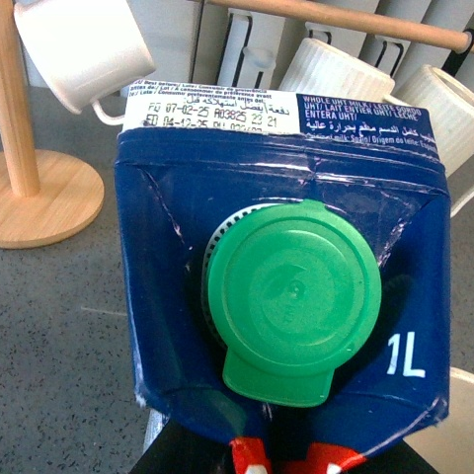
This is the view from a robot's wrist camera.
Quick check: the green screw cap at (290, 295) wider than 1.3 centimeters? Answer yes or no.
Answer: yes
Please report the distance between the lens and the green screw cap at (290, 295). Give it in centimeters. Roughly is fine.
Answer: 7 centimeters
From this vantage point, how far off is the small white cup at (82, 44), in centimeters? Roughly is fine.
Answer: 24 centimeters
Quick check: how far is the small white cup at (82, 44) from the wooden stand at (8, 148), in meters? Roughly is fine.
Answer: 0.11 meters
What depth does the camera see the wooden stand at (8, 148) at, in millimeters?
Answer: 295 millimeters
